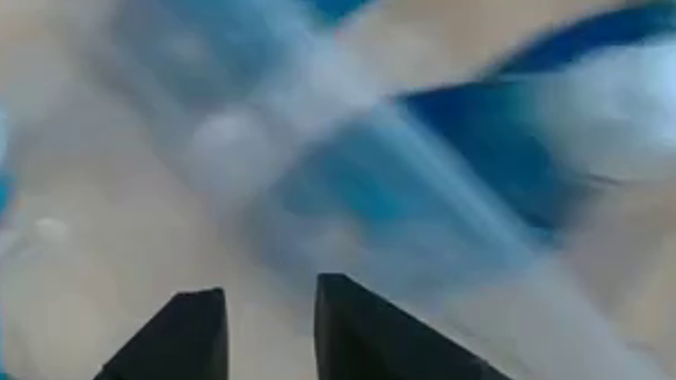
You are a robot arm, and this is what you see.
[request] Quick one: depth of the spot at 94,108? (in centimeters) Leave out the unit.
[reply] 28.3
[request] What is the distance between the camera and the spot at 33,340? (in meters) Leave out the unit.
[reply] 0.248
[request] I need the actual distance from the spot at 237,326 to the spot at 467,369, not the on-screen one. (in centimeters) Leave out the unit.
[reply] 21.9
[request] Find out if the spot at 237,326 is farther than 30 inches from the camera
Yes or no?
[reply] no
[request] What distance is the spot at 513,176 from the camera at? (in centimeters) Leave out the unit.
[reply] 19.8
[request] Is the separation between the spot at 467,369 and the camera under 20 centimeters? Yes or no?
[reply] yes
